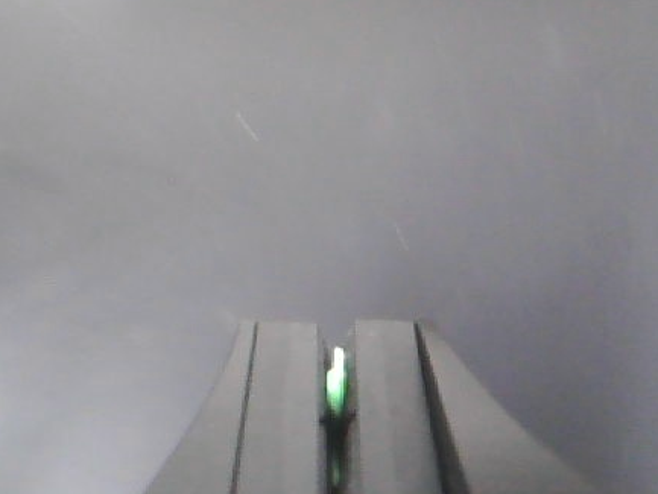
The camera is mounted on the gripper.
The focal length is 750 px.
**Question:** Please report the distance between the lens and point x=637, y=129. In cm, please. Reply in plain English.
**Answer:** Point x=637, y=129 appears at a camera distance of 28 centimetres.

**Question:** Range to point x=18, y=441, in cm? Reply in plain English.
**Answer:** In camera coordinates, point x=18, y=441 has a depth of 32 centimetres.

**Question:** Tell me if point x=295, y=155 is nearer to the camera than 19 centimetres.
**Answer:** no

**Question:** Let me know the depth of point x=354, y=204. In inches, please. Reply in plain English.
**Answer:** Point x=354, y=204 sits 12 inches from the camera.

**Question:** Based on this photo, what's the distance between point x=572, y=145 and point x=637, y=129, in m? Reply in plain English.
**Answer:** A string stretched from point x=572, y=145 to point x=637, y=129 would measure 0.02 metres.

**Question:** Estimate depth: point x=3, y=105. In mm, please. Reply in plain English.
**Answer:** Point x=3, y=105 sits 450 millimetres from the camera.

